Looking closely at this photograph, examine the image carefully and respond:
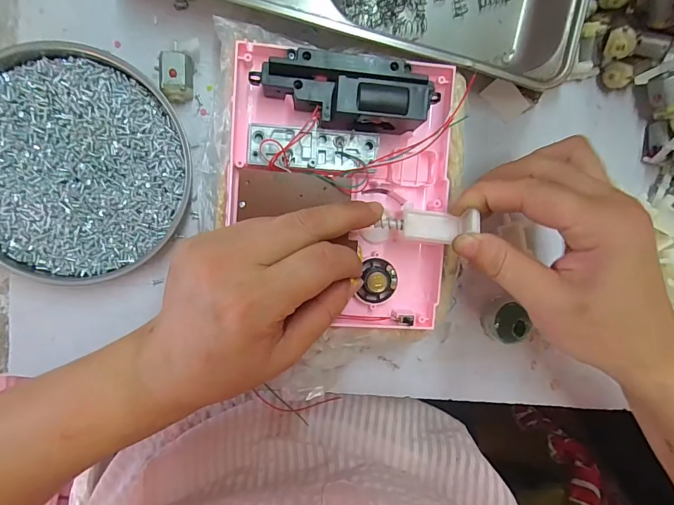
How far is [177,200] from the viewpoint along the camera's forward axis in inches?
9.74

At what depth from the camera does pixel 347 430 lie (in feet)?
1.066

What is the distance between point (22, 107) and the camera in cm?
23.3

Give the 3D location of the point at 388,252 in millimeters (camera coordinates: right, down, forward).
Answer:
(33, 0, 259)

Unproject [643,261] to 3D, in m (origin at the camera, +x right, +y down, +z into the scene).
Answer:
(0.140, 0.004, 0.182)

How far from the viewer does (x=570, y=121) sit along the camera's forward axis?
0.978 feet

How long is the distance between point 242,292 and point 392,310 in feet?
0.380

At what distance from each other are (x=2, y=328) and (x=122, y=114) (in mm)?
159

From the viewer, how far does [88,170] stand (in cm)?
24.7

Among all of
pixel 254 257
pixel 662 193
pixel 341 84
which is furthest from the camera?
pixel 662 193

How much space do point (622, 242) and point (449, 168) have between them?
0.334 ft

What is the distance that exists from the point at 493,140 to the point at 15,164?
12.13 inches

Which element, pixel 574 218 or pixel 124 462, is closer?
pixel 574 218

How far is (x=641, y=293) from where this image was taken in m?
0.182

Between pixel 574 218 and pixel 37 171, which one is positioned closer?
pixel 574 218

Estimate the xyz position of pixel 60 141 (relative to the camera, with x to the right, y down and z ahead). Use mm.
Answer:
(-169, -68, 243)

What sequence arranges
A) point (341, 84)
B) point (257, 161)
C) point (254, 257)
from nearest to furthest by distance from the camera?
1. point (254, 257)
2. point (341, 84)
3. point (257, 161)

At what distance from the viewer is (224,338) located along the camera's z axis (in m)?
0.181

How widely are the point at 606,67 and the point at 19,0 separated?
390mm

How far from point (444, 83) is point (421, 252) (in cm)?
10.5

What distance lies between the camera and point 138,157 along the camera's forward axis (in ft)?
0.819

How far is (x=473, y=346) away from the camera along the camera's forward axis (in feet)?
0.991

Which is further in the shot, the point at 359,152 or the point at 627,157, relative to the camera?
the point at 627,157
